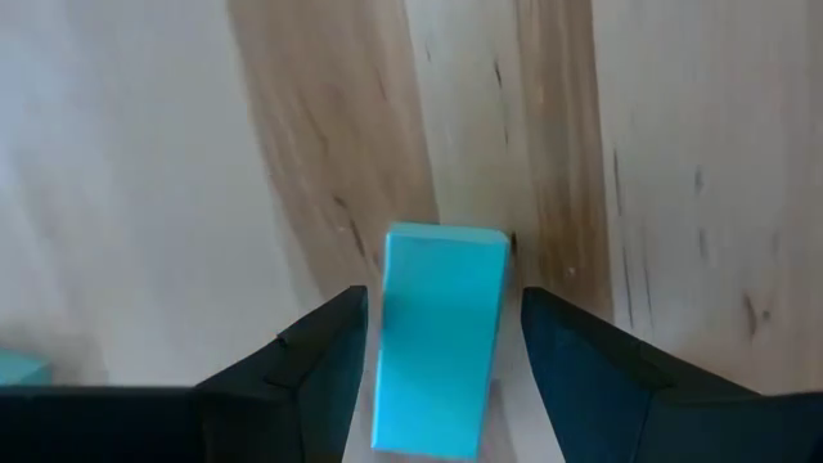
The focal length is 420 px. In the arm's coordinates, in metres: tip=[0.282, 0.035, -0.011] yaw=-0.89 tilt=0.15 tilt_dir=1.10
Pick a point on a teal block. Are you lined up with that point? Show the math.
Teal block: at (437, 340)
Spot straight below the gripper: (453, 308)
Offset right in the image: about -0.005 m
Offset up in the image: about -0.004 m
Image right, in the arm's axes = (cos(yaw), sin(yaw)) = (cos(-0.89), sin(-0.89)) = (0.629, -0.777)
Image up, in the arm's axes = (-sin(yaw), cos(yaw)) = (0.777, 0.629)
Move = offset right * image right + offset up * image up = -0.005 * (0.629, -0.777) + (-0.004) * (0.777, 0.629) = (-0.006, 0.001) m
Goal = tip + move = (0.282, 0.035) + (-0.006, 0.001) = (0.276, 0.036) m
Length of the move = sqrt((-0.006)^2 + 0.001^2) = 0.006 m
Lined up (within 0.02 m)? 0.006 < 0.02, so yes
